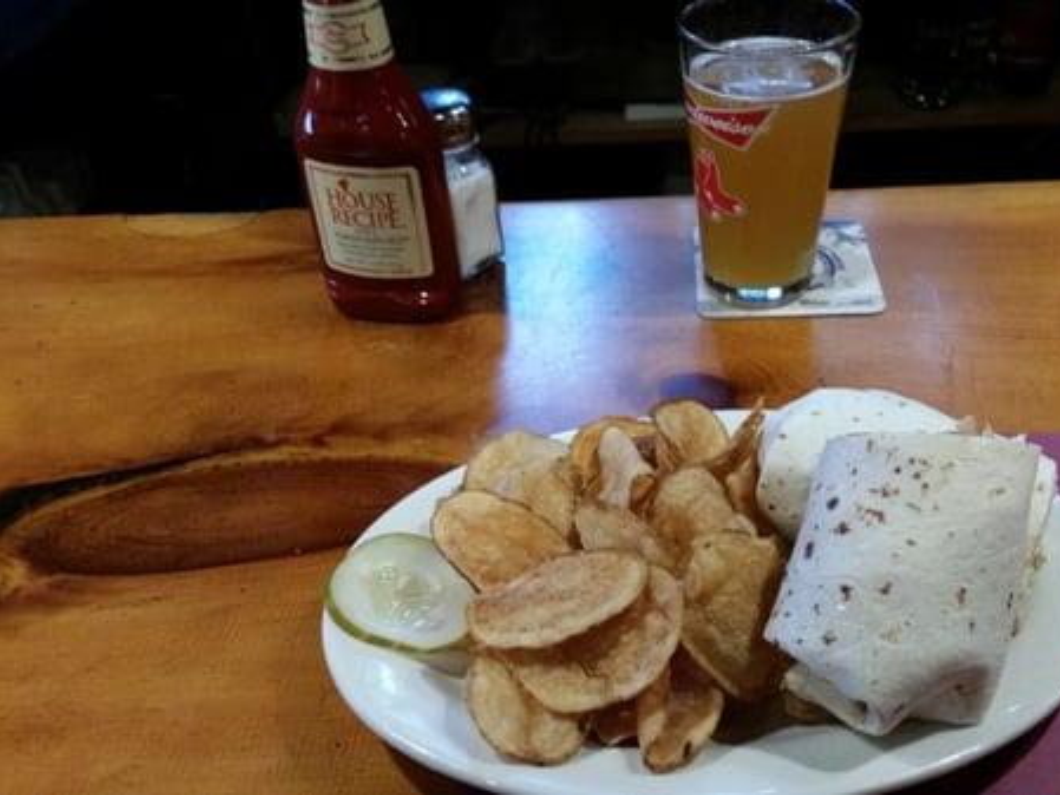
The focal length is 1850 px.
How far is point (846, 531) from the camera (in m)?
0.643
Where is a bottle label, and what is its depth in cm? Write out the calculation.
Location: (371, 220)
Opposite edges: (305, 161), (430, 274)
Size in pixels = √((430 - 305)² + (274 - 161)²) = 169 px
Physical size ≈ 8.3 cm
Distance from the camera = focal length × physical size / size in pixels = 1850 × 8.3 / 169 = 90.9 cm
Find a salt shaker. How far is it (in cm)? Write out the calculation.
Location: (468, 182)
Opposite edges: (447, 88), (485, 267)
Size in pixels = √((485 - 447)² + (267 - 88)²) = 183 px
Physical size ≈ 9.6 cm
Distance from the camera = focal length × physical size / size in pixels = 1850 × 9.6 / 183 = 97.0 cm
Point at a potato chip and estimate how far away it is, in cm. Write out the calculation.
Location: (605, 654)
Opposite edges: (534, 694), (681, 612)
Size in pixels = √((681 - 534)² + (694 - 612)²) = 168 px
Physical size ≈ 5.9 cm
Distance from the camera = focal length × physical size / size in pixels = 1850 × 5.9 / 168 = 65.0 cm
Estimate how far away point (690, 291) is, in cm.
97.4
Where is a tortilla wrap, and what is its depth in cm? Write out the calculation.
Location: (907, 574)
Opposite edges: (855, 727), (954, 435)
Size in pixels = √((954 - 855)² + (727 - 435)²) = 308 px
Physical size ≈ 10.6 cm
Distance from the camera = focal length × physical size / size in pixels = 1850 × 10.6 / 308 = 63.7 cm
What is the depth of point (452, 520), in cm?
68.8
